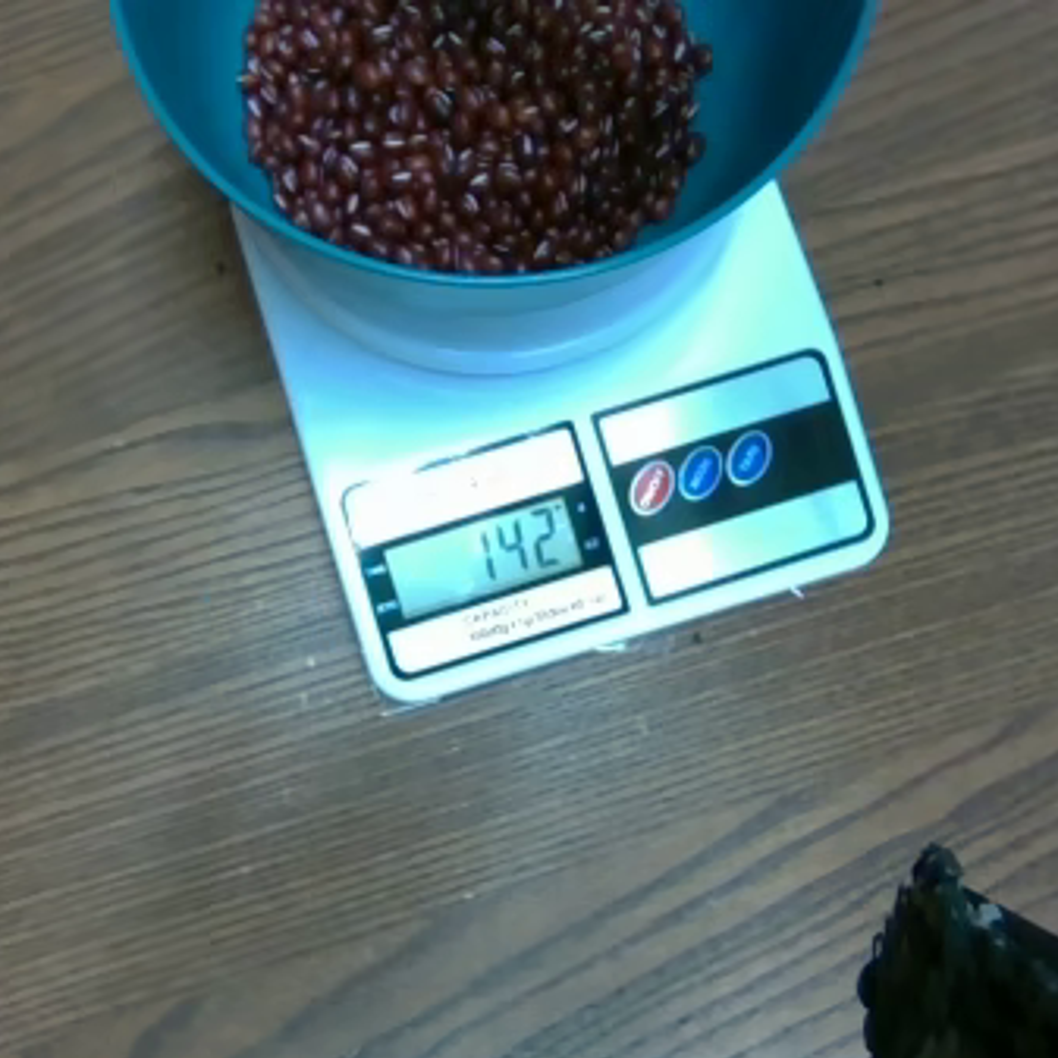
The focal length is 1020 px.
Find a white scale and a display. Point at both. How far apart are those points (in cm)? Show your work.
White scale: at (588, 459), depth ≈ 28.4 cm
Display: at (507, 550), depth ≈ 28.3 cm
Difference in the image plane ≈ 3.4 cm
Depth difference = 28.4 − 28.3 = 0.1 cm
Distance = √(difference in the image plane² + depth difference²) = √(3.4² + 0.1²) = 3.4 cm
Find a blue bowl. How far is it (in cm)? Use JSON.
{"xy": [811, 45], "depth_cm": 23.0}
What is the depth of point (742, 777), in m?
0.291
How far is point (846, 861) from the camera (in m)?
0.287
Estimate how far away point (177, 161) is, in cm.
31.8
